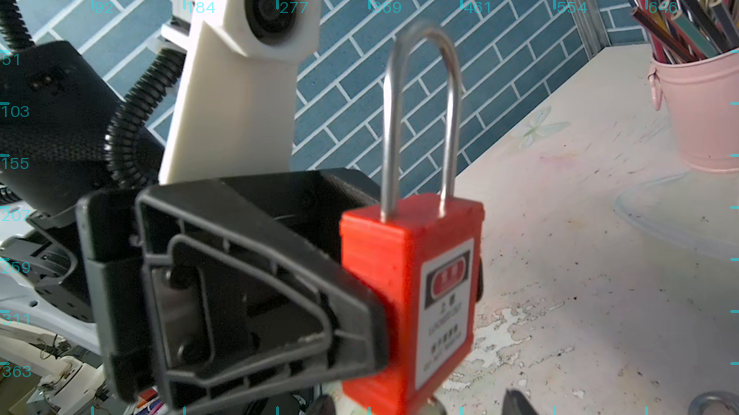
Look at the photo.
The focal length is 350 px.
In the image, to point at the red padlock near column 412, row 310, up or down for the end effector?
up
